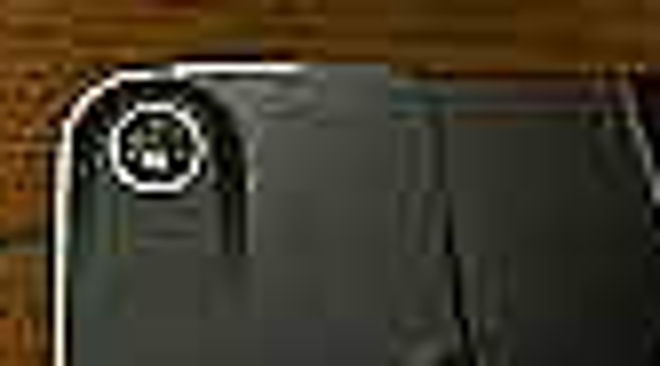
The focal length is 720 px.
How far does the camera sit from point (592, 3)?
2.547 feet

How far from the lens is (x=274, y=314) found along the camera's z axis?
1.413 ft

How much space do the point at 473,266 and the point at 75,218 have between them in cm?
24.8

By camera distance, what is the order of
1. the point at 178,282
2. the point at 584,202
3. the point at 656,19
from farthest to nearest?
the point at 656,19
the point at 584,202
the point at 178,282

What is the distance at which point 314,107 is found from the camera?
46.9 cm

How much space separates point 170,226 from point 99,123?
0.07 meters

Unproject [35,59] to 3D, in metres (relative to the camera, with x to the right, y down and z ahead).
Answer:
(-0.271, -0.115, 0.716)

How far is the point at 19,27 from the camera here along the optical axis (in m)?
0.73

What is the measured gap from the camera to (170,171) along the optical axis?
440 mm

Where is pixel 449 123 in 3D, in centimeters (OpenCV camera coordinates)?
(8.9, -4.4, 53.0)

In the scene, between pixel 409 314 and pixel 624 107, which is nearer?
pixel 409 314

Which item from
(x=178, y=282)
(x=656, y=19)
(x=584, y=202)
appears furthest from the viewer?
(x=656, y=19)

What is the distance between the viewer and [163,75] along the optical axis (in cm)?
46.2

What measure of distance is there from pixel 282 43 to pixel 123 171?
0.25 m

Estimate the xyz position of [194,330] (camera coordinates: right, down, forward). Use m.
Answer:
(-0.076, 0.084, 0.426)

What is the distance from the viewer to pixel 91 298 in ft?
1.39

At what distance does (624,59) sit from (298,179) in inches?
13.22

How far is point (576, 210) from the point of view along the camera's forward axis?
50.7cm

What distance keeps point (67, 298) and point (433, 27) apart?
0.41 meters

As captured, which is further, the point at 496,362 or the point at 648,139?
the point at 648,139

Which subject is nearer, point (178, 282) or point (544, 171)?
point (178, 282)

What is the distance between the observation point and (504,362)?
0.46m

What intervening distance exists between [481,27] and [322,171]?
0.965 feet
